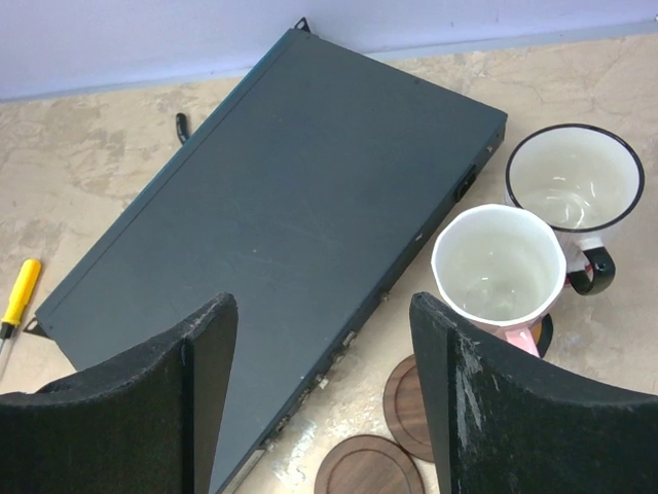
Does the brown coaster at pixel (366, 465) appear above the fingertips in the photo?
no
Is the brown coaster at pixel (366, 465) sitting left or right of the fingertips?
right
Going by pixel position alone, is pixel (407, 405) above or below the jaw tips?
below
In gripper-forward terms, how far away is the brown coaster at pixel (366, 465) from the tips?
about 11mm
